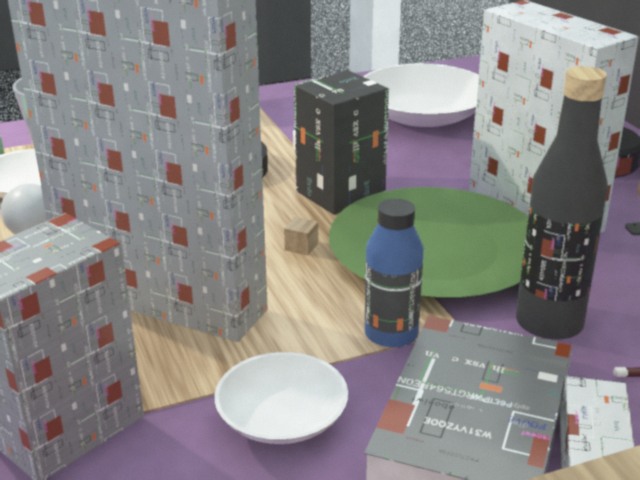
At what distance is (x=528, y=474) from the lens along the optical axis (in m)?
0.625

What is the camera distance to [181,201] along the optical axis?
2.468 feet

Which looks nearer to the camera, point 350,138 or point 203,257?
point 203,257

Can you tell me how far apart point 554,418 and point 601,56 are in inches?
13.71

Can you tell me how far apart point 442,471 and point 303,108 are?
46.5 centimetres

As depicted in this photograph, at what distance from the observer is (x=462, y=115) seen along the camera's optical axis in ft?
3.797

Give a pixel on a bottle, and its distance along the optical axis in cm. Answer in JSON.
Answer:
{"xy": [393, 276], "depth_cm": 75.8}

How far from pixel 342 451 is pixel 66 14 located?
391mm

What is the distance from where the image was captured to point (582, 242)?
2.488ft

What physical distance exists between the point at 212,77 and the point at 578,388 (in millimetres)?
355

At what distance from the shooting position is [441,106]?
1.245m

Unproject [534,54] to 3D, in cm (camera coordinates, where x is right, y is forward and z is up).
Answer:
(20.6, 89.6, 17.8)

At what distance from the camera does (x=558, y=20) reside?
90.1cm

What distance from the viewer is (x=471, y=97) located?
1.238 metres

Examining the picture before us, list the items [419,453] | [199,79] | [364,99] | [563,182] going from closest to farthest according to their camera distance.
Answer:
1. [419,453]
2. [199,79]
3. [563,182]
4. [364,99]

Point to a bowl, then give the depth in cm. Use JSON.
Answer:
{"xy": [281, 397], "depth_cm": 73.3}

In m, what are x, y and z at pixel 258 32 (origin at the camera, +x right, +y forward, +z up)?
(-0.202, 3.066, 0.682)

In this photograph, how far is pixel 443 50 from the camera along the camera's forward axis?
3.450 meters

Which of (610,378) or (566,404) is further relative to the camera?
(610,378)
